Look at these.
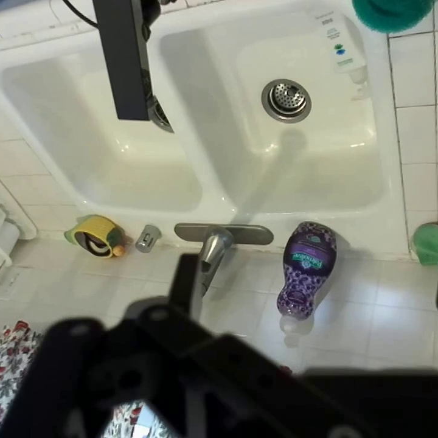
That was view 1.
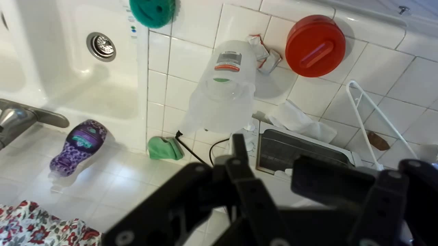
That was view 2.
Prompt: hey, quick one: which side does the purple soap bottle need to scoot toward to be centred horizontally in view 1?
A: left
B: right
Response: A

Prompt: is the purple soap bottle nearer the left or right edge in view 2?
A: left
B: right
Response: A

